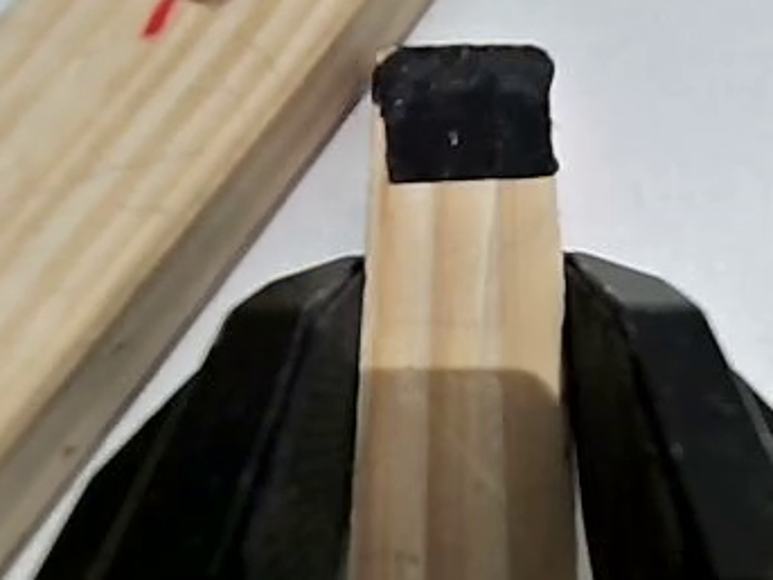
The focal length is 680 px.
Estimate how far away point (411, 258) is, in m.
0.091
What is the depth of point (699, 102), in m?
0.107
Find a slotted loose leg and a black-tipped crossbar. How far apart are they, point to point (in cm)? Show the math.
Slotted loose leg: at (176, 32), depth ≈ 9.5 cm
Black-tipped crossbar: at (460, 258), depth ≈ 9.1 cm
Offset in the image plane ≈ 5.0 cm
Depth offset = 9.5 - 9.1 = 0.4 cm
Straight-line distance = √(offset in the image plane² + depth offset²) = √(5.0² + 0.4²) = 5.0 cm
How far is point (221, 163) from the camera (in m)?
0.089
